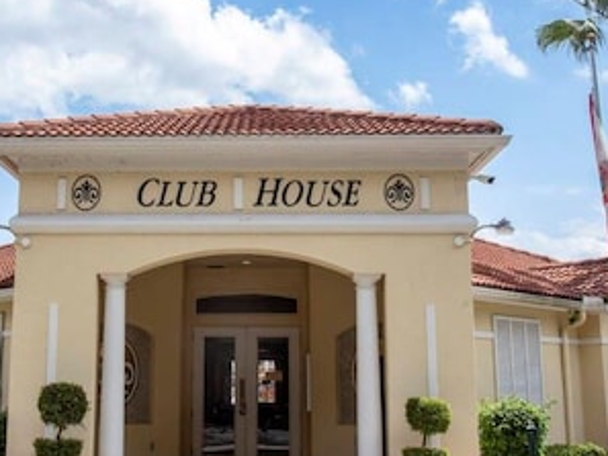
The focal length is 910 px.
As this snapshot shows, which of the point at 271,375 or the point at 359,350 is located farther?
the point at 271,375

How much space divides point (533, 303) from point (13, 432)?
9.08m

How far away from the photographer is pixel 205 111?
1501cm

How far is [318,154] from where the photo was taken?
41.8 feet

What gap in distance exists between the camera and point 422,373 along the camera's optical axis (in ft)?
41.6

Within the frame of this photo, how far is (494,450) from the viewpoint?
13384 mm

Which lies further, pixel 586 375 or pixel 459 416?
pixel 586 375

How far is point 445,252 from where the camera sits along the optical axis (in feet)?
42.4

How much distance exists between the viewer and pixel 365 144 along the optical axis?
12.5m

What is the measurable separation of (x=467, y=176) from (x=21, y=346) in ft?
22.2

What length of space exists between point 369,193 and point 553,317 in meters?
6.01

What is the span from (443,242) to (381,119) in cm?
210

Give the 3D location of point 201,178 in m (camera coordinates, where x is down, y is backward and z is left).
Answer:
(-0.71, -12.96, 1.48)

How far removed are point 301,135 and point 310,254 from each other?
174cm

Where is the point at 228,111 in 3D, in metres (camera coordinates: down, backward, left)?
(-1.95, -15.03, 1.27)

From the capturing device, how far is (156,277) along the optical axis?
16463 millimetres

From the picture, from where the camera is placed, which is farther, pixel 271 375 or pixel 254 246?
pixel 271 375

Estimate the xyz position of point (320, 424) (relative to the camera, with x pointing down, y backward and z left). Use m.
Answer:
(3.50, -16.42, -0.27)

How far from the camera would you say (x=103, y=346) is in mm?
12827

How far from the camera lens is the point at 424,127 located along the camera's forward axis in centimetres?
1277

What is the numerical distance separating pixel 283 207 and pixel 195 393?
5.76 m
